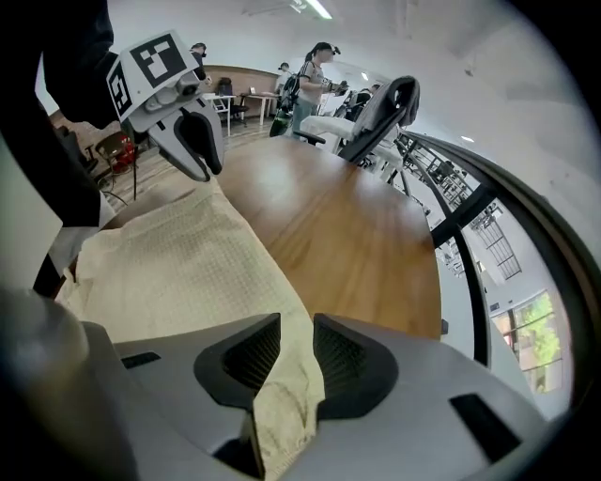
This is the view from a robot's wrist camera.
The pants @ (179, 264) appears at a camera distance of 15 centimeters.
In camera coordinates, the spot at pixel (288, 172) has a depth of 31 centimeters.
The straight-line distance between the pants @ (179, 264) and the spot at pixel (264, 226) is 13 centimeters.
Comparing the spot at pixel (203, 248) and the spot at pixel (307, 238), the smaller distance from the camera belongs to the spot at pixel (203, 248).
The spot at pixel (264, 226) has a depth from the camera of 21 centimeters.
